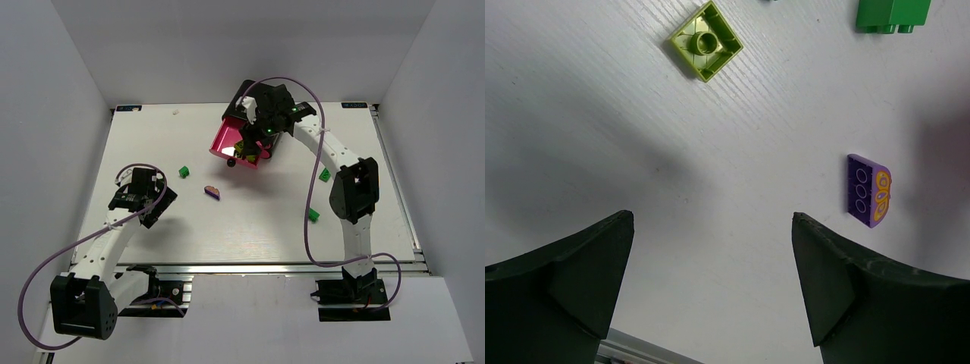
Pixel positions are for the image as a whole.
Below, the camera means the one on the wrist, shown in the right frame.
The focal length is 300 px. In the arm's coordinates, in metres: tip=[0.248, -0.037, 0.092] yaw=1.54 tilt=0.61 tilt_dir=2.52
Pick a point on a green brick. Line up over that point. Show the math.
Green brick: pixel (891, 15)
Going straight down, the gripper lands at: (675, 167)
Offset right in the picture: about 0.140 m
Offset up in the picture: about 0.100 m
Picture right, in the arm's axes = (cos(yaw), sin(yaw)) = (cos(1.54), sin(1.54)) = (0.031, 1.000)
Picture up, in the arm's axes = (-sin(yaw), cos(yaw)) = (-1.000, 0.031)
Move = offset right * picture right + offset up * picture up = 0.140 * (0.031, 1.000) + 0.100 * (-1.000, 0.031) = (-0.096, 0.143) m
Target = tip + move = (0.248, -0.037) + (-0.096, 0.143) = (0.152, 0.106) m
Length of the move = sqrt((-0.096)^2 + 0.143^2) = 0.172 m
Lined up to begin with (within 0.02 m)? 0.172 >= 0.02, so no
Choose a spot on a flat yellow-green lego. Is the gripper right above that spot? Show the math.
Flat yellow-green lego: pixel (705, 41)
Going straight down, the gripper lands at: (675, 167)
Offset right in the picture: about 0.020 m
Offset up in the picture: about 0.084 m
Picture right, in the arm's axes = (cos(yaw), sin(yaw)) = (cos(1.54), sin(1.54)) = (0.031, 1.000)
Picture up, in the arm's axes = (-sin(yaw), cos(yaw)) = (-1.000, 0.031)
Move = offset right * picture right + offset up * picture up = 0.020 * (0.031, 1.000) + 0.084 * (-1.000, 0.031) = (-0.083, 0.023) m
Target = tip + move = (0.248, -0.037) + (-0.083, 0.023) = (0.165, -0.014) m
Length of the move = sqrt((-0.083)^2 + 0.023^2) = 0.086 m
Lined up (within 0.02 m)? 0.086 >= 0.02, so no
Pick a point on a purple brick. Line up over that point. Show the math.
Purple brick: pixel (869, 190)
Going straight down, the gripper lands at: (675, 167)
Offset right in the picture: about 0.160 m
Offset up in the picture: about -0.030 m
Picture right, in the arm's axes = (cos(yaw), sin(yaw)) = (cos(1.54), sin(1.54)) = (0.031, 1.000)
Picture up, in the arm's axes = (-sin(yaw), cos(yaw)) = (-1.000, 0.031)
Move = offset right * picture right + offset up * picture up = 0.160 * (0.031, 1.000) + (-0.030) * (-1.000, 0.031) = (0.035, 0.159) m
Target = tip + move = (0.248, -0.037) + (0.035, 0.159) = (0.283, 0.122) m
Length of the move = sqrt(0.035^2 + 0.159^2) = 0.163 m
Lined up to begin with (within 0.02 m)? 0.163 >= 0.02, so no
